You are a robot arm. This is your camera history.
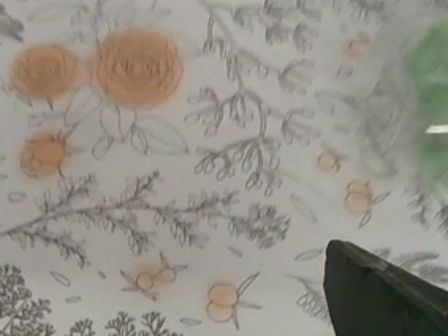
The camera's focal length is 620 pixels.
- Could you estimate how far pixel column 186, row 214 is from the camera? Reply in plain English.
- Maybe 0.252 meters.
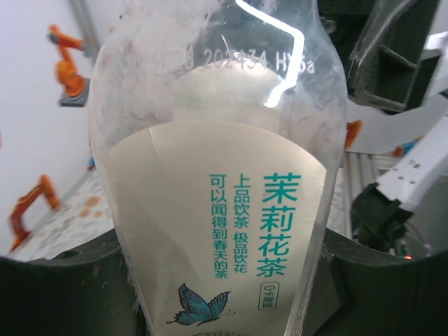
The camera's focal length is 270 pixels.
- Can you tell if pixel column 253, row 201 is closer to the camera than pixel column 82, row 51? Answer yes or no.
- yes
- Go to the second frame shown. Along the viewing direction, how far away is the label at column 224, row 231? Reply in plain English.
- 0.070 meters from the camera.
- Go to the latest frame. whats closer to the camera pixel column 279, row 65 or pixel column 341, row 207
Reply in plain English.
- Pixel column 279, row 65 is closer to the camera.
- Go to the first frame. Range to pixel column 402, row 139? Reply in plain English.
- Maybe 0.270 meters.
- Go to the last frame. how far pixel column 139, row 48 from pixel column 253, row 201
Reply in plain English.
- 0.045 meters or so.
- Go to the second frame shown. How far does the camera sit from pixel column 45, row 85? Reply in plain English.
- 0.685 meters from the camera.
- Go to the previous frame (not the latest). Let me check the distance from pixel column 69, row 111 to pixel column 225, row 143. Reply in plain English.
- They're about 0.068 meters apart.
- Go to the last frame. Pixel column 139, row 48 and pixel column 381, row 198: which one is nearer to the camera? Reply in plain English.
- It's pixel column 139, row 48.
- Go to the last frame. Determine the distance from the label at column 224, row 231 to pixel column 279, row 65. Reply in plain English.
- Around 0.042 meters, point to point.
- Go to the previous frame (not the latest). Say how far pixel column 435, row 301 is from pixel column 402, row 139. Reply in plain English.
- 0.174 meters or so.
